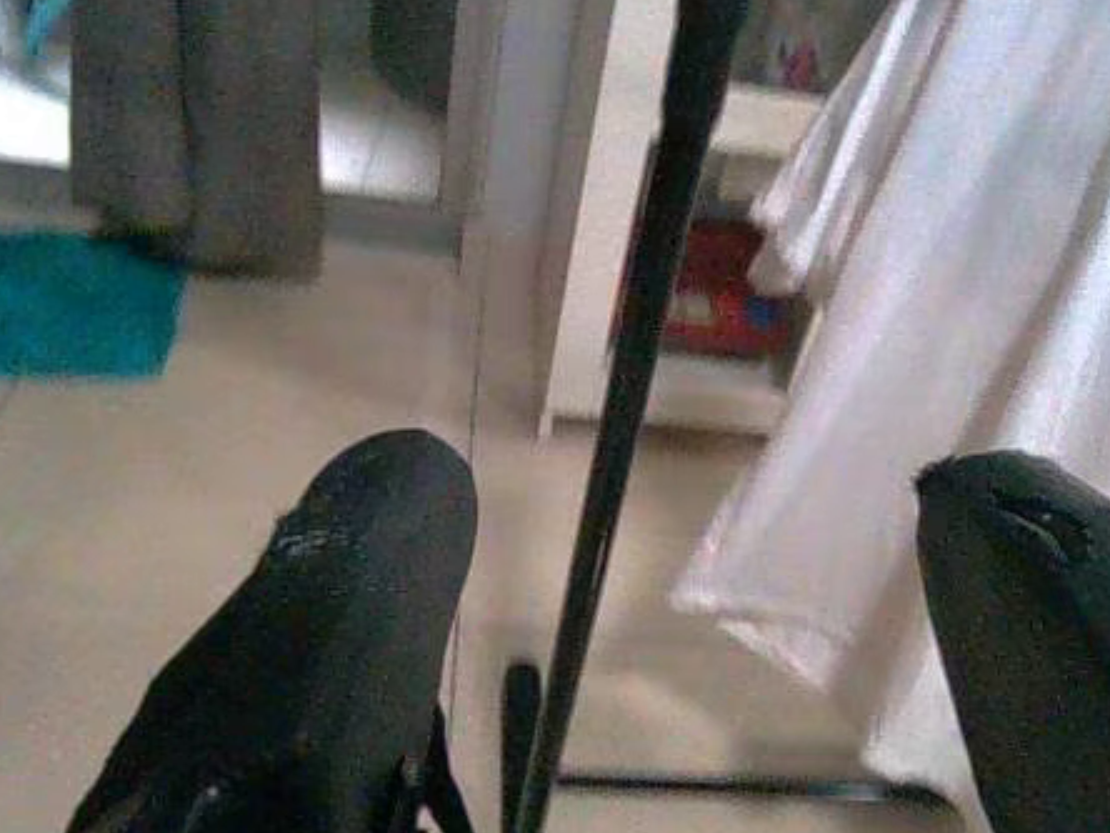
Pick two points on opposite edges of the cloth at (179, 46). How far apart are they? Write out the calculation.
Real span ≈ 24.7 cm
Endpoints: (73, 50), (315, 42)
Span in the image = √((315 − 73)² + (50 − 42)²) = 242 px
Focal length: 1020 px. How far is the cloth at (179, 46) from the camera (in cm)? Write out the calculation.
Distance from the camera = focal length × real span / span in the image = 1020 × 24.7 / 242 = 104.1 cm
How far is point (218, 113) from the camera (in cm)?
111.4
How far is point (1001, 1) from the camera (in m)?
0.495
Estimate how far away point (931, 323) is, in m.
0.578
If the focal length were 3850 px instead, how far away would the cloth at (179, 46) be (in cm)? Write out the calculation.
Distance from the camera = focal length × real span / span in the image = 3850 × 24.7 / 242 = 393.0 cm
